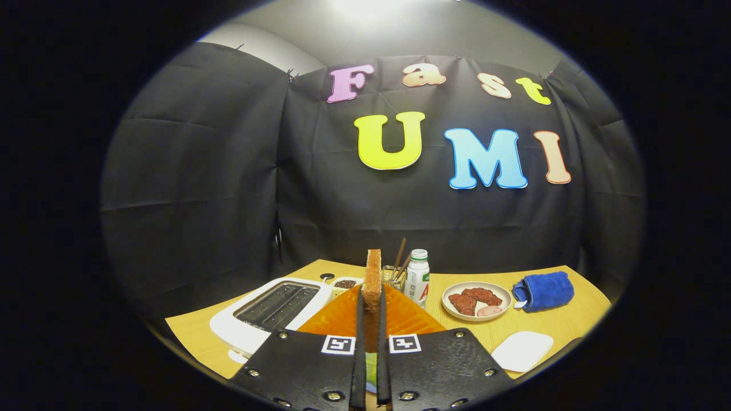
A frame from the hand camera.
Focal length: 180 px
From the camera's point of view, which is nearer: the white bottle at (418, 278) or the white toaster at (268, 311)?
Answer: white toaster
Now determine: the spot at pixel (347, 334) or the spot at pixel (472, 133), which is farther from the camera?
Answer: spot at pixel (472, 133)
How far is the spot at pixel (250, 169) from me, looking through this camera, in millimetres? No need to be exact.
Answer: 708
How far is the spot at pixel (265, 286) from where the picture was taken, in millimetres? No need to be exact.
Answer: 264
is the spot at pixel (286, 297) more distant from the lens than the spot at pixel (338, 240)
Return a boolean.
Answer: false
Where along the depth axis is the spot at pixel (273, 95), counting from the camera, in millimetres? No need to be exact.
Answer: 711
